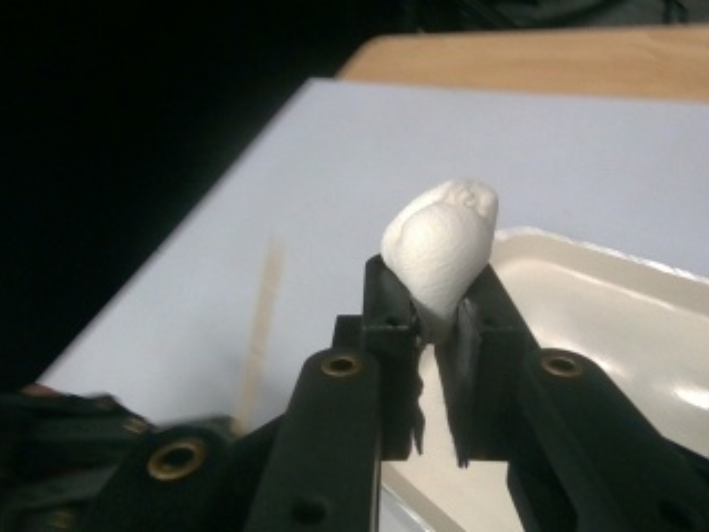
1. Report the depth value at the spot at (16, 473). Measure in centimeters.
Estimated at 19.2 cm.
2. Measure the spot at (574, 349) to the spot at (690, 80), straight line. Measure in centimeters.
That's roughly 21.1 cm.
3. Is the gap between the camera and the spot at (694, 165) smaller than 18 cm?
no
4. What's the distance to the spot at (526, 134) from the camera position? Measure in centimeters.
I'd estimate 32.4 cm.
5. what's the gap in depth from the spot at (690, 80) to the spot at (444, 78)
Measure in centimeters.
Around 14.5 cm, I think.
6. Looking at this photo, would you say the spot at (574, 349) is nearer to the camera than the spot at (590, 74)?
yes
